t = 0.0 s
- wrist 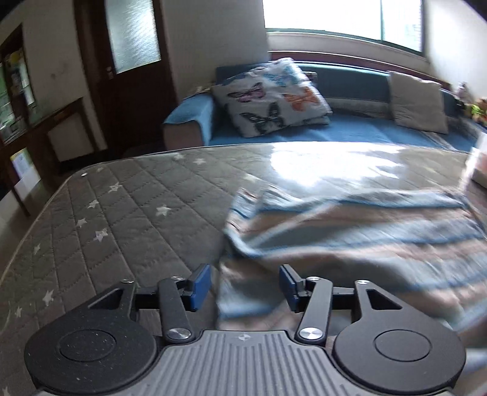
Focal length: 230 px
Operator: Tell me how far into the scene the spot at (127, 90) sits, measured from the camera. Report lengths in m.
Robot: 1.70 m
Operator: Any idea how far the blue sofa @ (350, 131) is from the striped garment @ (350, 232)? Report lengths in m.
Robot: 1.25 m
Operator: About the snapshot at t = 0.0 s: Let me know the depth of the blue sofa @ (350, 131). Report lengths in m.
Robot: 1.24 m
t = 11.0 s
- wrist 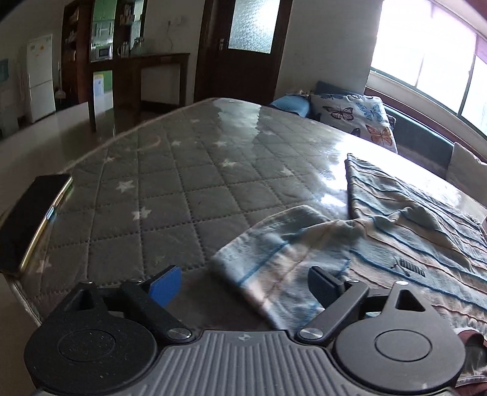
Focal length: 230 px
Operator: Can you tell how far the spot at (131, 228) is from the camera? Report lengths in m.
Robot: 0.21 m
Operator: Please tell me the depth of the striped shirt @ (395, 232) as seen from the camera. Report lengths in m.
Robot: 0.26 m
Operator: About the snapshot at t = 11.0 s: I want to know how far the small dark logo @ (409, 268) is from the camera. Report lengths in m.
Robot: 0.21 m
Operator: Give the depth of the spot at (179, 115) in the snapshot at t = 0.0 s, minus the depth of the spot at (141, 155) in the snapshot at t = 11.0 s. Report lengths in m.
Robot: 0.71 m
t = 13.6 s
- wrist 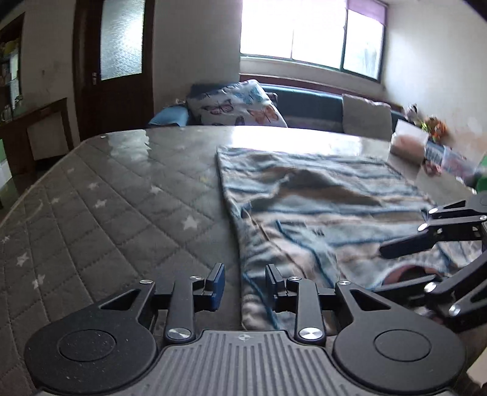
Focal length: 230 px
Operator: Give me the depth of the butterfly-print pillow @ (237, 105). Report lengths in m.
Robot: 1.48 m
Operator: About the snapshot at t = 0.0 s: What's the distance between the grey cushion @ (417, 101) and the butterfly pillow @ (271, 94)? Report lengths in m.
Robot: 1.25 m
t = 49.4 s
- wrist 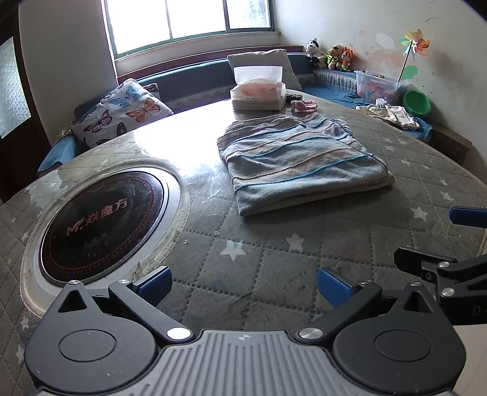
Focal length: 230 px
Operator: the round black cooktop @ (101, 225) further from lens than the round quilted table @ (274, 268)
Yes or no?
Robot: yes
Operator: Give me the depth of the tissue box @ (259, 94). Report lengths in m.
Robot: 0.47 m
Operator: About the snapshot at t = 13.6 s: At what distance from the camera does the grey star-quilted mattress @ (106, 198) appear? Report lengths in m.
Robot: 0.30 m
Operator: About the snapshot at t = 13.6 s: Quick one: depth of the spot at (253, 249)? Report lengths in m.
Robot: 0.21 m
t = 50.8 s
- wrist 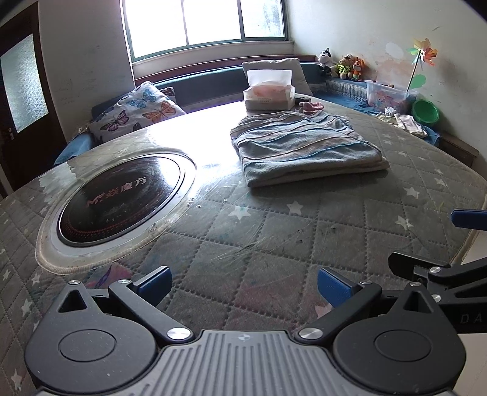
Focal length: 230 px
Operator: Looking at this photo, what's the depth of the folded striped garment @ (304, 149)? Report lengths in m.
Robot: 0.30 m
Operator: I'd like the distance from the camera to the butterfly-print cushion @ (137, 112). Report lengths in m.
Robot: 1.33 m
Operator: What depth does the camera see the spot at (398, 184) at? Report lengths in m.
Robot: 0.25 m
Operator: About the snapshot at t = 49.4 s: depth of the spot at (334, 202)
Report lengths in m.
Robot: 0.25 m
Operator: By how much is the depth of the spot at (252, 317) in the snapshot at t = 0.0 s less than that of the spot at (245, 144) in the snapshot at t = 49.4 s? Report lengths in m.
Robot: 0.15 m
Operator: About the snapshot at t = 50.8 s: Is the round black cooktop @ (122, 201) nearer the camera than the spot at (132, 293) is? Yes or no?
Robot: no
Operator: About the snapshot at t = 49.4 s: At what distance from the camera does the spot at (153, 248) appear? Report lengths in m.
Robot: 0.22 m
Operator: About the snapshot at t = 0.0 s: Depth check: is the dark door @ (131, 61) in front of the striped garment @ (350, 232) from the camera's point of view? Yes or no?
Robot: no
